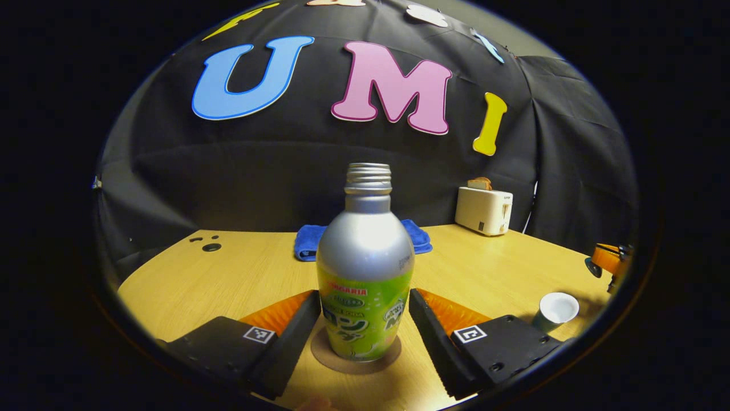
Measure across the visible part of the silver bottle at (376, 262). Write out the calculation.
True size ≈ 5.6 cm
Edge pixels: (316, 262), (414, 262)
Apparent size = 414 - 316 = 98 px
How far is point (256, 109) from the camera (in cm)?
35.4
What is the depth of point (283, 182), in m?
0.477
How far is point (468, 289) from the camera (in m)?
0.261
